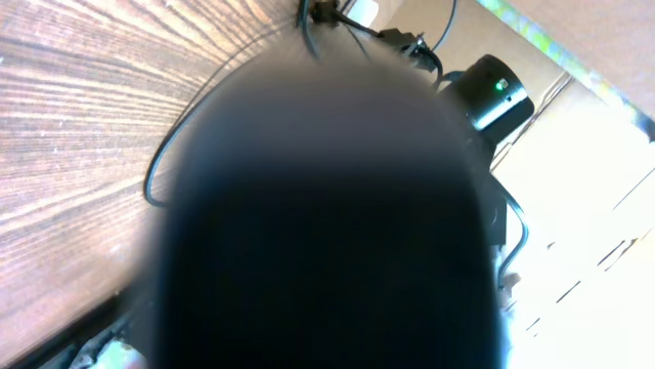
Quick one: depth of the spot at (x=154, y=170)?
27.9 centimeters
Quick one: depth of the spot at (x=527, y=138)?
86.4 centimeters
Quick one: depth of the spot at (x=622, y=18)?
58.1 centimeters
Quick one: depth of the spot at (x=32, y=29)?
12.7 centimeters
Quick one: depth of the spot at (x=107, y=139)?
20.5 centimeters
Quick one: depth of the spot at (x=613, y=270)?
88.8 centimeters
